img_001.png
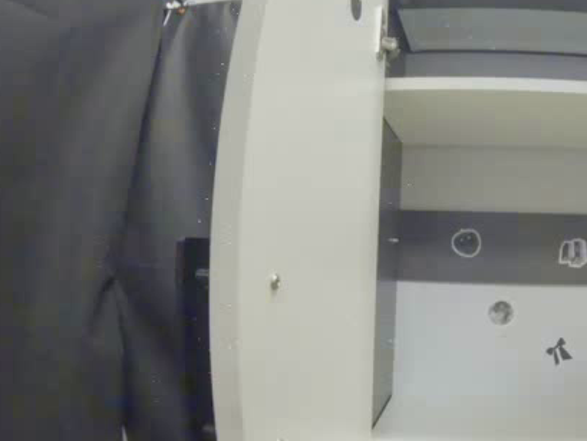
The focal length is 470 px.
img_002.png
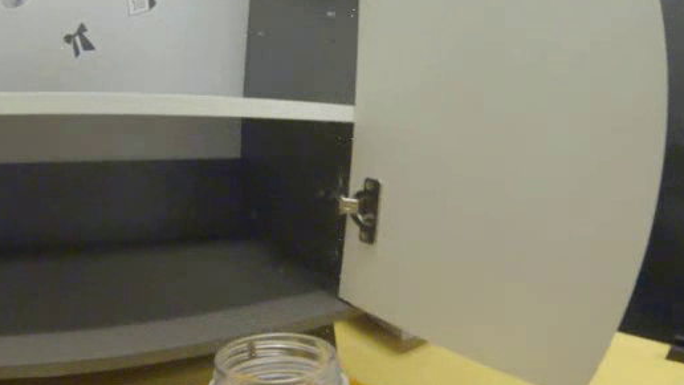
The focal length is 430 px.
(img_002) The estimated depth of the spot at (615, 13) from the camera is 194 mm.
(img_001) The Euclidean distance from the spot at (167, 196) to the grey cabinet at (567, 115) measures 902 mm.
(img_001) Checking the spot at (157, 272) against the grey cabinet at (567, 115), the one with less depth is the grey cabinet at (567, 115).
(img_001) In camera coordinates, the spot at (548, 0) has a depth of 460 mm.
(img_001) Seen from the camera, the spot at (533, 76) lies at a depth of 638 mm.
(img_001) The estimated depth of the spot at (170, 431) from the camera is 980 mm.
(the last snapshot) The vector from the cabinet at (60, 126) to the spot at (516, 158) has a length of 490 mm.
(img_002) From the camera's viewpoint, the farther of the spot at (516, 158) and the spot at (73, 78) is the spot at (73, 78).
